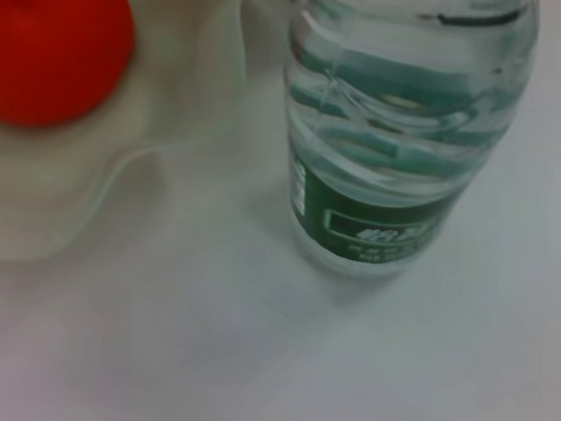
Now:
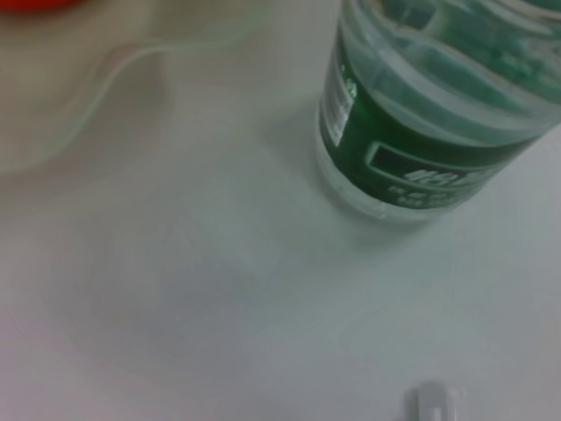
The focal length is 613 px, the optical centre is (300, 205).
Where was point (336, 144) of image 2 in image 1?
[302, 214]
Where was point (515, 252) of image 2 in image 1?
[477, 295]
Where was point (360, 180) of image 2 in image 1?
[326, 242]
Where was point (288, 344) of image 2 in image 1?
[281, 395]
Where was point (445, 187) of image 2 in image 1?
[392, 242]
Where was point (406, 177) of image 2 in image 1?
[358, 236]
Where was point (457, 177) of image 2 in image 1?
[398, 233]
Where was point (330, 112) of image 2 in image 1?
[292, 188]
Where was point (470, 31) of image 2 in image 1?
[368, 122]
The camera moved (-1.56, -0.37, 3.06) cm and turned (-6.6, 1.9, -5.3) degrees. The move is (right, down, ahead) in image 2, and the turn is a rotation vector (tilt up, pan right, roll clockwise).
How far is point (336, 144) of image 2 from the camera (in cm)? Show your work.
In image 1: (302, 214)
Lens distortion: small
With the camera's turn undone = (302, 214) rotated by (6.6, -1.9, 5.3) degrees = (284, 142)
Disparity in x = 284 - 336 = -52 px
Pixels from centre = 284 - 300 = -16 px
Depth = (focal length * move right - pixels from centre * move ahead) / disparity = (613 * (-1.56) - (-16) * 3.06) / (-52) = (-956.28 - (-48.96)) / (-52) = -907.32 / (-52) = 17.4 cm
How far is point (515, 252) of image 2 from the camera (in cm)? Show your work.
In image 1: (477, 295)
Lens distortion: small
With the camera's turn undone = (477, 295) rotated by (6.6, -1.9, 5.3) degrees = (448, 238)
Disparity in x = 448 - 515 = -67 px
Pixels from centre = 448 - 300 = 148 px
Depth = (focal length * move right - pixels from centre * move ahead) / disparity = (613 * (-1.56) - 148 * 3.06) / (-67) = (-956.28 - 452.88) / (-67) = -1409.16 / (-67) = 21.0 cm
